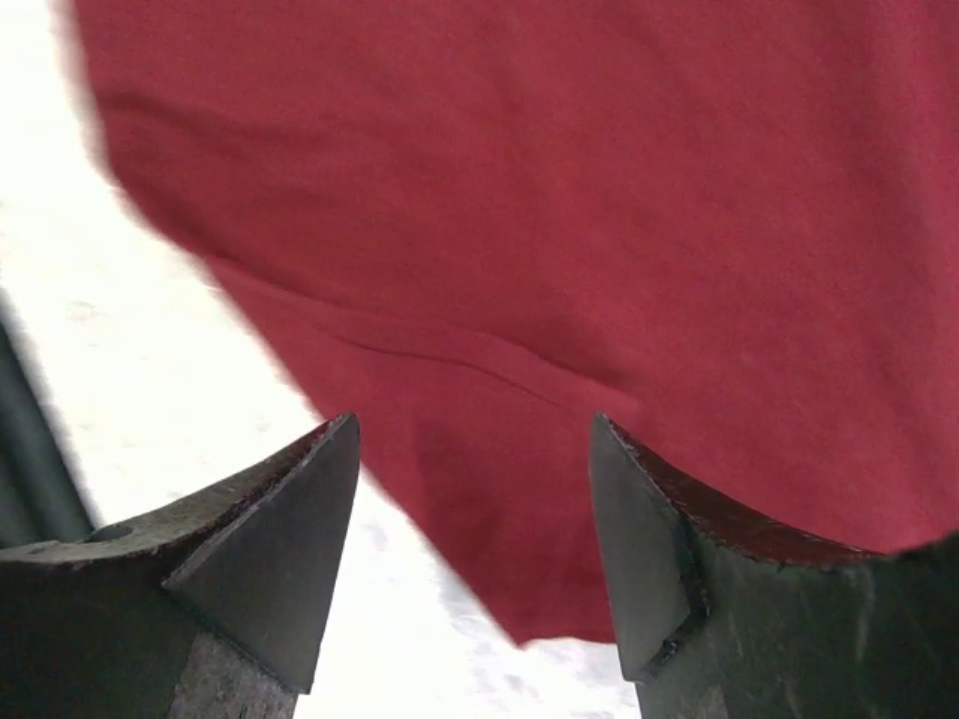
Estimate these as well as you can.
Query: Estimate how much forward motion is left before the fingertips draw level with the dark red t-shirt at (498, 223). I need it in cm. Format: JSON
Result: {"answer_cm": 5.6}
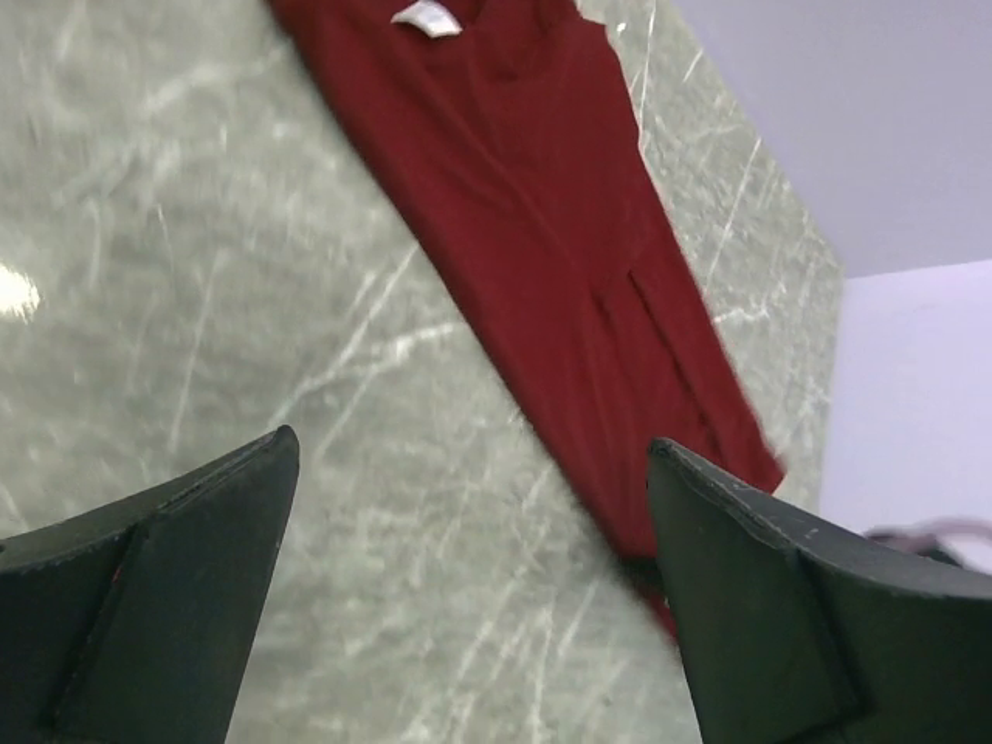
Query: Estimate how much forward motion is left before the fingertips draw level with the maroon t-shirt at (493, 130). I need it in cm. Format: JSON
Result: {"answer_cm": 29.2}
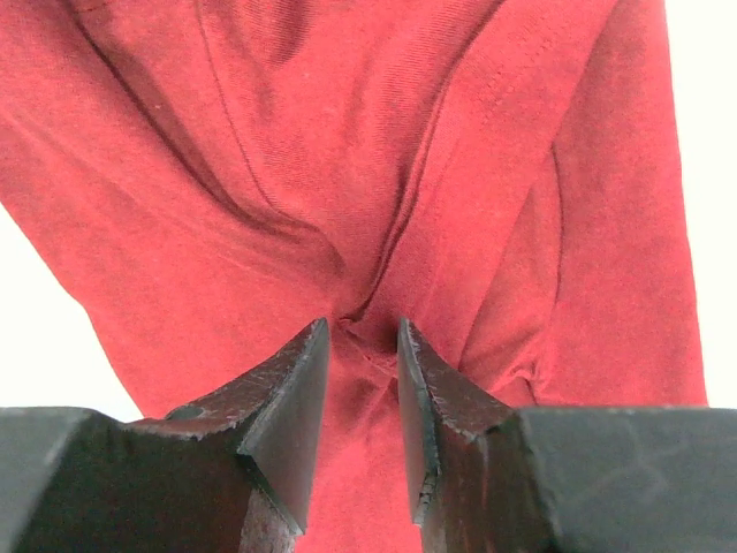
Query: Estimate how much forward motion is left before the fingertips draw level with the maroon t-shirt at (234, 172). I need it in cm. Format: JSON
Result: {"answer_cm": 4.3}
